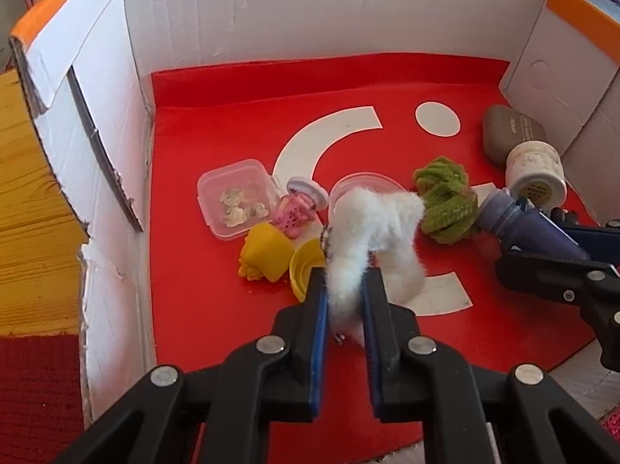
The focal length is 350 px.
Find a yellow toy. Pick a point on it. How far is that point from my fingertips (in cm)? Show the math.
Where the fingertips would meet: pixel (344, 281), depth ≈ 13.1 cm
Yellow toy: pixel (266, 253), depth ≈ 13.2 cm
Ahead = object depth - fingertip depth = 13.2 - 13.1 = 0.1 cm
Right of the fingertips ≈ -3.0 cm
Down from the fingertips ≈ -1.0 cm
Distance = √(ahead² + right² + down²) = √(0.1² + (-3.0)² + (-1.0)²) = 3.2 cm
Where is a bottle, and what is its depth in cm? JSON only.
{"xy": [520, 226], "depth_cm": 14.3}
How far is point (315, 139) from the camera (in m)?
0.20
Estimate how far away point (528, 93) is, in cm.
24.5
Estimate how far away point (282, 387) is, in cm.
7.0
